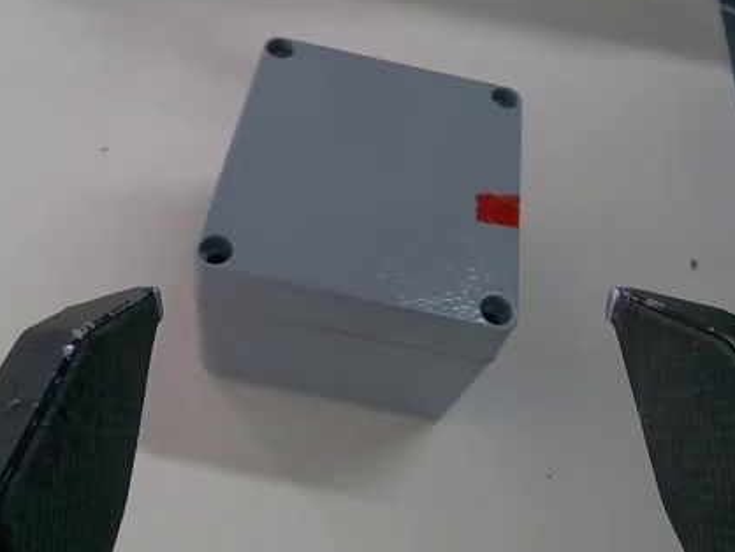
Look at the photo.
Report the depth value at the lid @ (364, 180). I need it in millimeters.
164 mm
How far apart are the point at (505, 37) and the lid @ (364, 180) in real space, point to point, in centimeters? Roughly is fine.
15 cm
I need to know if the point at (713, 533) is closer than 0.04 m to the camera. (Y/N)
N
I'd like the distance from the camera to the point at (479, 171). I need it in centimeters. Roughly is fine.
17 cm
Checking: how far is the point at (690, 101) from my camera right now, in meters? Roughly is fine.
0.28 m
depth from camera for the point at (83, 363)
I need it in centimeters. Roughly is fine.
7 cm
